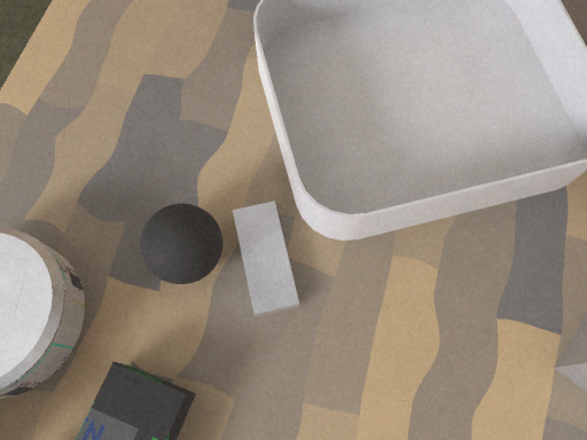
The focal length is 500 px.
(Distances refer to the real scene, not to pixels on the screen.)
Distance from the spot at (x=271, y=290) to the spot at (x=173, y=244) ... 0.060 m
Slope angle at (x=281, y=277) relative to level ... 0 deg
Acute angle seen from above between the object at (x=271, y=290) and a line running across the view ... 77 deg
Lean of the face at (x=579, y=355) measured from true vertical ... 0 deg
